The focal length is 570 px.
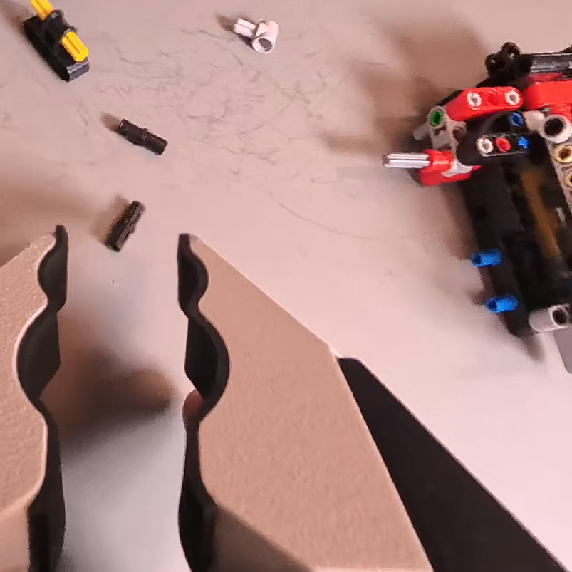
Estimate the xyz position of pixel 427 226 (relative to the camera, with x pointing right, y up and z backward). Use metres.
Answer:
(0.044, 0.020, -0.220)

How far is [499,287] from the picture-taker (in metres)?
0.224

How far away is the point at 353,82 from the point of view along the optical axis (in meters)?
0.224

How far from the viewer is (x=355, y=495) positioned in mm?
76

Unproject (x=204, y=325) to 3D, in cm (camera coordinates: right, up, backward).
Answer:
(-1.5, -0.7, -10.2)

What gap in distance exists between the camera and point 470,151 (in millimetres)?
205

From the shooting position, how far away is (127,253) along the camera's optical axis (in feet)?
0.538

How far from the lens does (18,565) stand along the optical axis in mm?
65

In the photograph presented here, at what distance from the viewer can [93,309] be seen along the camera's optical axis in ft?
0.507

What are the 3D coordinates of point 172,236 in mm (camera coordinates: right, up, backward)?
(-36, 15, -173)

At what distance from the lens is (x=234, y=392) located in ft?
0.288

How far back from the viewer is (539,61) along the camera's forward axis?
8.38 inches
